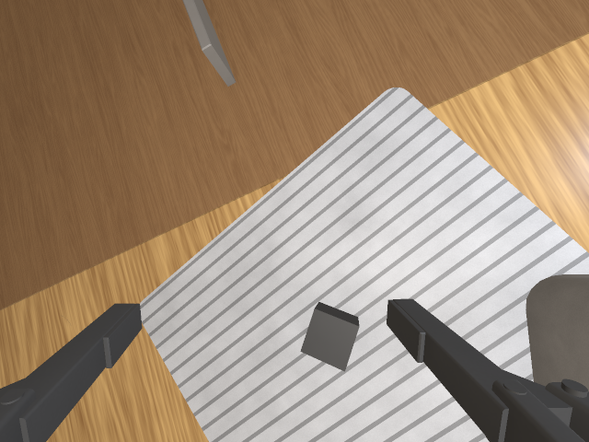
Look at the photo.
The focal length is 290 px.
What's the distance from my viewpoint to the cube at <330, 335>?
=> 228 mm
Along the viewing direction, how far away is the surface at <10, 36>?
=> 1477 mm
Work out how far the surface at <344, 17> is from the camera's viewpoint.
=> 1130 mm
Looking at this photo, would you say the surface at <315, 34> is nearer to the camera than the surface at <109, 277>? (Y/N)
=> N
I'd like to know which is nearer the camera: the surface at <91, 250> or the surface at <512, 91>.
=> the surface at <512, 91>
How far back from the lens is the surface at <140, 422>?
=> 286 mm
